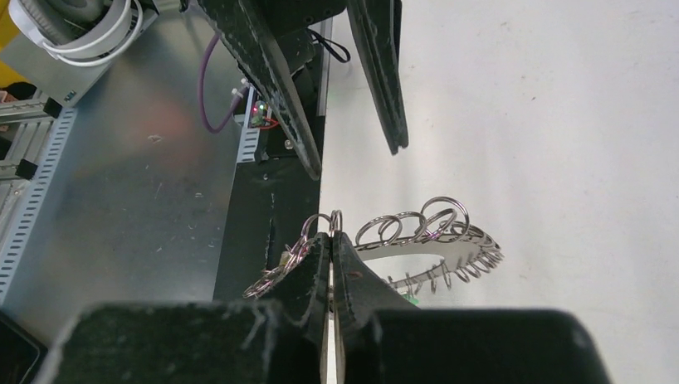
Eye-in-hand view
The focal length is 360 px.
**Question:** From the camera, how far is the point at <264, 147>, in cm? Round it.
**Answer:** 50

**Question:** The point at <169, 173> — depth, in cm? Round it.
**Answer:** 52

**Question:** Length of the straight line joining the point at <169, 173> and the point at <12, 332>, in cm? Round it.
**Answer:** 28

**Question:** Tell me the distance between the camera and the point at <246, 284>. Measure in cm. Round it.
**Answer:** 43

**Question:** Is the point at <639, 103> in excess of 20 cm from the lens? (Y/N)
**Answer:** Y

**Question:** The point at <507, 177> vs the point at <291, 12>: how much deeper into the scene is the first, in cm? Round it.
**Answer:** 25

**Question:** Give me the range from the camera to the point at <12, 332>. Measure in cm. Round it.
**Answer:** 46

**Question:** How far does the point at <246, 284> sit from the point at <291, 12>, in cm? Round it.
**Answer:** 34

